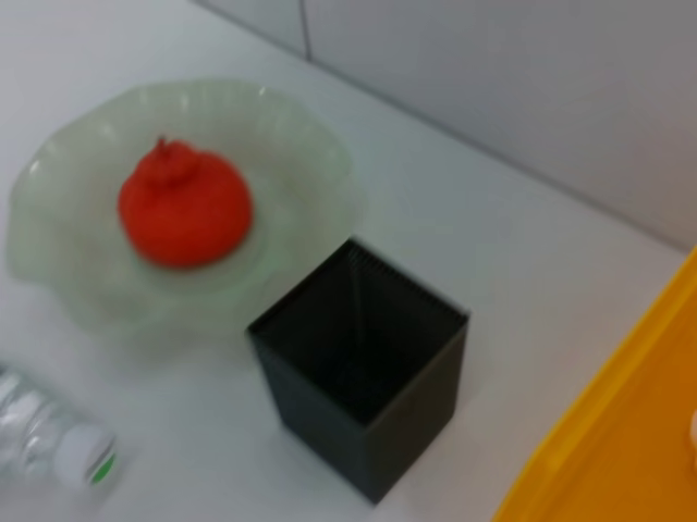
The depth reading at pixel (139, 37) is 61 centimetres.
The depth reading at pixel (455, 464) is 36 centimetres.
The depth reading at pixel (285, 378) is 30 centimetres.
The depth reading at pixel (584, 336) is 40 centimetres.
